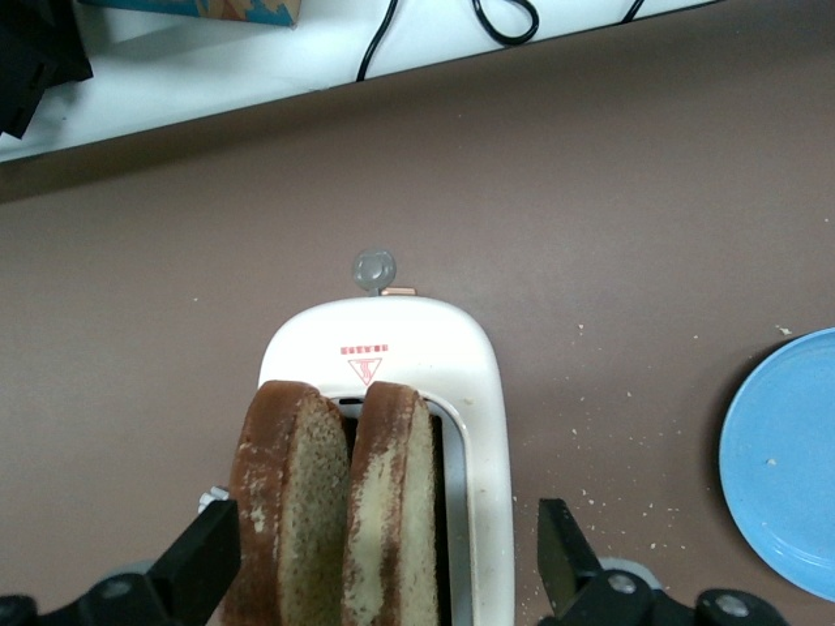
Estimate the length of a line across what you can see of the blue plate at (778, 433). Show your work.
Real span ≈ 15.7 cm
Edge pixels: (776, 351), (776, 570)
Apparent span = 570 − 351 = 219 px
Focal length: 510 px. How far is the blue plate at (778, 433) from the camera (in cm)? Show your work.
Distance = focal length × real span ÷ apparent span = 510 × 15.7 ÷ 219 = 36.6 cm
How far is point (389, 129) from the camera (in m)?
0.43
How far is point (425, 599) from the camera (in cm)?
18.5
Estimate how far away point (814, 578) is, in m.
0.36
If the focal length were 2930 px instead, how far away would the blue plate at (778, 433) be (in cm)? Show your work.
Distance = focal length × real span ÷ apparent span = 2930 × 15.7 ÷ 219 = 210.1 cm
